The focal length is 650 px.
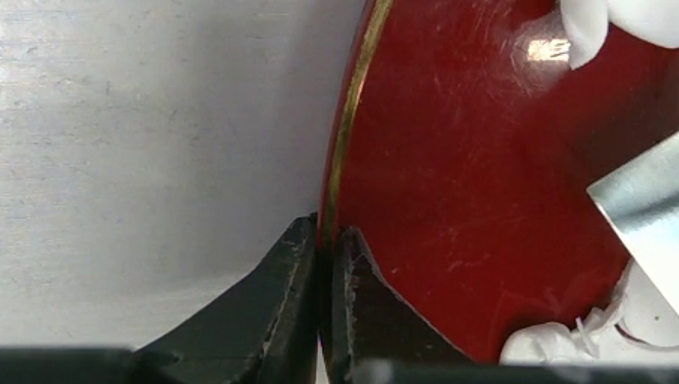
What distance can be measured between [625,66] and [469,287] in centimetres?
6.7

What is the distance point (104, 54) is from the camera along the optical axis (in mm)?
122

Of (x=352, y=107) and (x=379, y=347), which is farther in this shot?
(x=352, y=107)

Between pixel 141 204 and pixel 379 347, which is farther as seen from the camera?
pixel 141 204

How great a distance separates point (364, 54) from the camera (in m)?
0.127

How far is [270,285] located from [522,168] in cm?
7.9

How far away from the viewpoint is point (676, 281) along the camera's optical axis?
6.39 inches

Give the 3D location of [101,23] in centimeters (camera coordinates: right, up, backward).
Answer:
(-4.4, 3.1, -11.9)

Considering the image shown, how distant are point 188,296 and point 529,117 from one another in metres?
0.091

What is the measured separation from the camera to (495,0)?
5.18 inches

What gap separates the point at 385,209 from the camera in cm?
15.1

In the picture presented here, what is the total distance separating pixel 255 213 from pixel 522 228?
68 mm

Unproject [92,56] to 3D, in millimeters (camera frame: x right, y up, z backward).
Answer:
(-47, 26, -122)

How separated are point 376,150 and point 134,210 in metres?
0.054

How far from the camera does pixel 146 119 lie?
5.16 inches

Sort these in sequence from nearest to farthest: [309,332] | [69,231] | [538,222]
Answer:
[309,332]
[69,231]
[538,222]

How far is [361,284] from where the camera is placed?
0.341 ft

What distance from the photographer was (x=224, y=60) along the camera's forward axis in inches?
5.07

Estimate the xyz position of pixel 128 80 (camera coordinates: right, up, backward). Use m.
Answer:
(-0.041, 0.022, -0.126)

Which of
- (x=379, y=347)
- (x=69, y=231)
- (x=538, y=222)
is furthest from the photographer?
(x=538, y=222)

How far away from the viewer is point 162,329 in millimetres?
160

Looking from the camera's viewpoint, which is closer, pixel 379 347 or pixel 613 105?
pixel 379 347

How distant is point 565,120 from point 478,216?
0.031 meters
